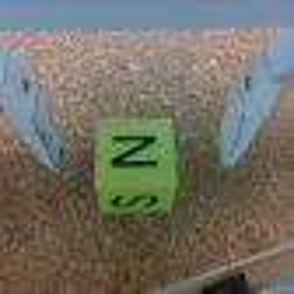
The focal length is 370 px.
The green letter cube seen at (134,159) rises 3 centimeters from the work surface.
